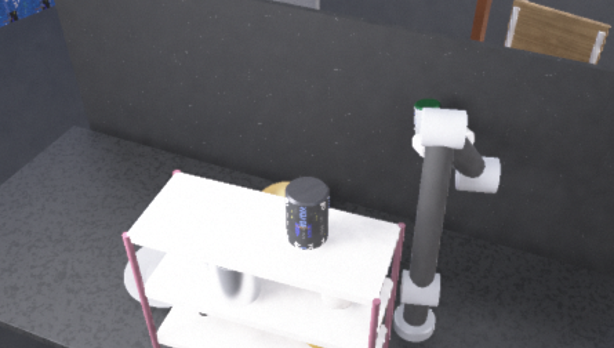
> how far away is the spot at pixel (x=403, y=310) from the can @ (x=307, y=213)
0.59 m.
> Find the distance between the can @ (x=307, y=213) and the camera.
1.01 m.
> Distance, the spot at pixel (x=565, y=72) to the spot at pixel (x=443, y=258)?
0.58 m.
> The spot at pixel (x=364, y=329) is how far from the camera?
1.13 m.
